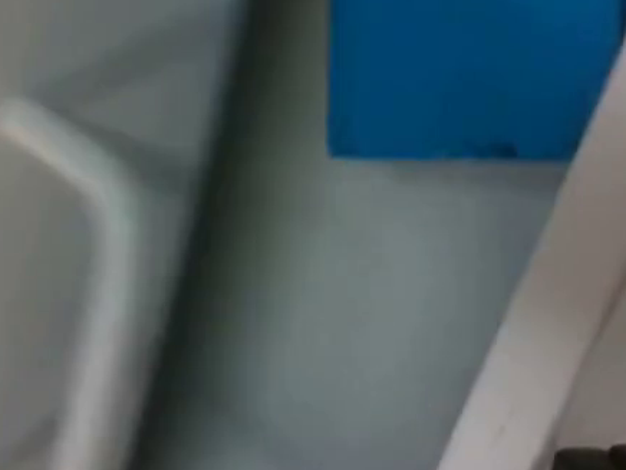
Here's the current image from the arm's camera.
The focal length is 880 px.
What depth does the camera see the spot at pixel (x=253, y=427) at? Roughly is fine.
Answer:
239 millimetres
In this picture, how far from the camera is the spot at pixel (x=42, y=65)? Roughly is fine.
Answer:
128 millimetres
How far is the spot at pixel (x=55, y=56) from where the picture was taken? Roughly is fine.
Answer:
130 millimetres
